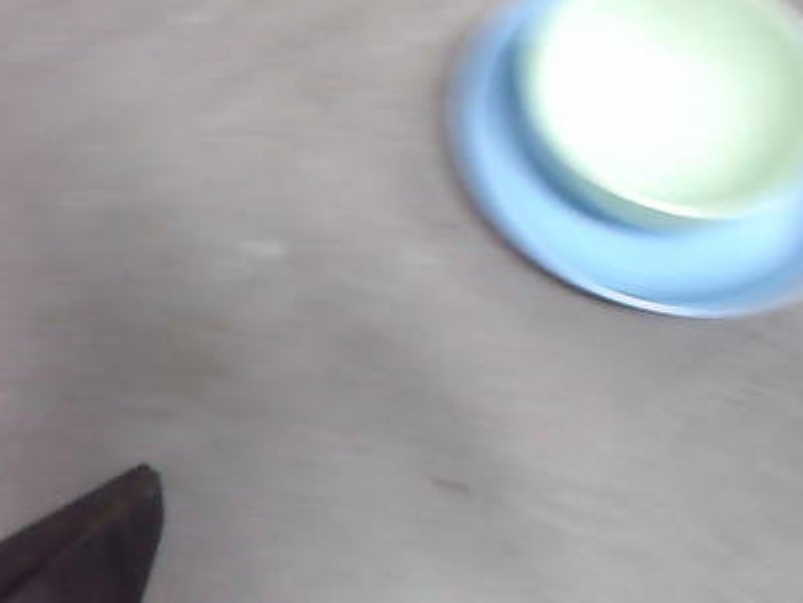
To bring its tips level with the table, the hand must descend 239 millimeters.
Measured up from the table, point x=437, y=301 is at 0 millimeters.
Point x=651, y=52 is 15 millimeters above the table.
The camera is 361 millimeters above the table.
